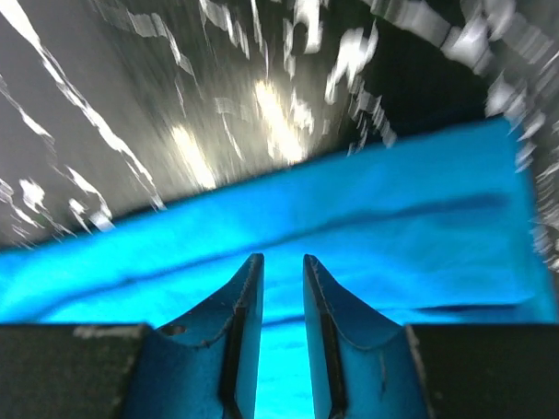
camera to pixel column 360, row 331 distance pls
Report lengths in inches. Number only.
2.8

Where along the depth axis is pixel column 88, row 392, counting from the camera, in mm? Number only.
31

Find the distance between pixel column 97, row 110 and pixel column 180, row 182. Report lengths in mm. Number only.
47

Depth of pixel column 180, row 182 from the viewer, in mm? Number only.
167

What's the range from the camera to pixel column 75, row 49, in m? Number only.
0.146

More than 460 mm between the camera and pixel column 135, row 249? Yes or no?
No.

